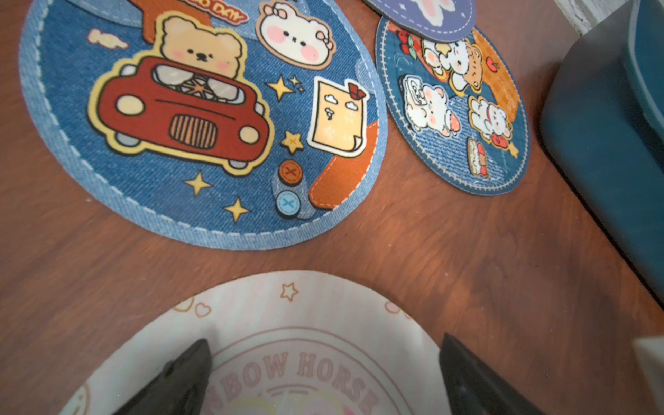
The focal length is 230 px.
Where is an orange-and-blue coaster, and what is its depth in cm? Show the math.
Location: (455, 105)
Opposite edges: (428, 40), (492, 195)
Span in the image = √((492 - 428)² + (195 - 40)²) = 168 px
Real span ≈ 12.9 cm
Depth = focal length × real span / span in the image = 230 × 12.9 / 168 = 17.7 cm
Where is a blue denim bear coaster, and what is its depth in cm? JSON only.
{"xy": [208, 110], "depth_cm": 11.3}
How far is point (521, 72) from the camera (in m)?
0.241
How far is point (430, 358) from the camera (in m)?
0.132
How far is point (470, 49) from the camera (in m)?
0.211
